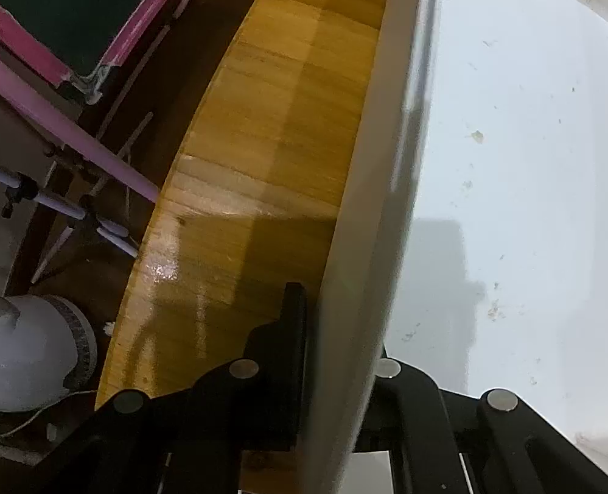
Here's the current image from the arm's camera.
Tell me if the point at (331, 122) is nearer to the camera than 8.3 cm. (Y/N)
N
Where along the depth axis is the point at (367, 9), counting from the camera in centimeters? Use a full sentence.
The estimated depth of the point at (367, 9) from the camera is 15.0 cm.
Of the point at (607, 232) and the point at (244, 1), which is a longer way from the camera? Use a full sentence.
Between the point at (607, 232) and the point at (244, 1), the more distant from the lens is the point at (244, 1).
Depth reading at the point at (406, 305) in centimeters? Use a full sentence.
In this image, the depth of the point at (406, 305) is roughly 13.7 cm.
Tell me how far into the scene the point at (463, 312) sits, measured from the camera. Measure in centimeters. Use a full sentence.
Looking through the camera, the point at (463, 312) is about 13.9 cm away.
From the viewpoint of this shot, is the point at (192, 154) under 20 cm away? (Y/N)
Y
